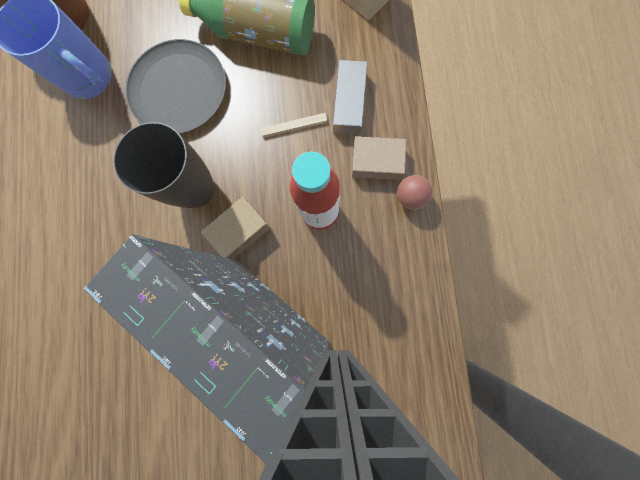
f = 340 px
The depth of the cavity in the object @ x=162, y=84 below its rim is 0.8 centimeters.
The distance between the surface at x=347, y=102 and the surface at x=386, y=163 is 8.9 centimeters.
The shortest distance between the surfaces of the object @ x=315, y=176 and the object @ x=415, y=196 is 7.0 centimeters.
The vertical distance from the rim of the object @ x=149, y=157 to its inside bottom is 10.7 centimeters.
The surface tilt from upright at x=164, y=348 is 90°.
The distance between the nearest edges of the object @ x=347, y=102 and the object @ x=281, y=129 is 0.9 centimeters.
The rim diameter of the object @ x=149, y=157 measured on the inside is 6.8 centimeters.
